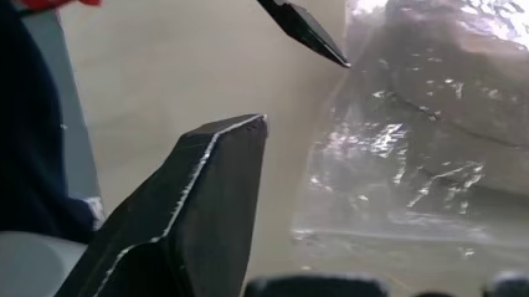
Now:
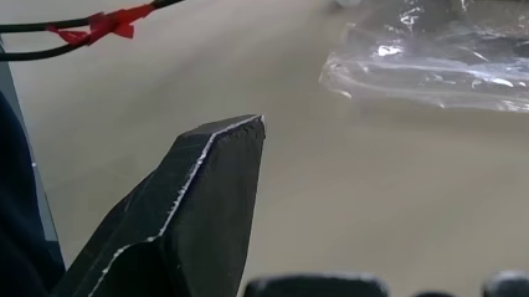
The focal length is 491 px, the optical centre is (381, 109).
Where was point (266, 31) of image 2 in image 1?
hidden
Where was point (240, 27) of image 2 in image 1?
hidden
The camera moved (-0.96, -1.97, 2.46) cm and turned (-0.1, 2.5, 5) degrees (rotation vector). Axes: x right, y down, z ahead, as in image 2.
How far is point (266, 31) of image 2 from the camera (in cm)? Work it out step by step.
Match in image 1: hidden, so can't triangulate
Estimated depth ≈ 36.2 cm
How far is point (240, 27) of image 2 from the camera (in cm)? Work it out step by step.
Match in image 1: hidden, so can't triangulate
Estimated depth ≈ 36.3 cm
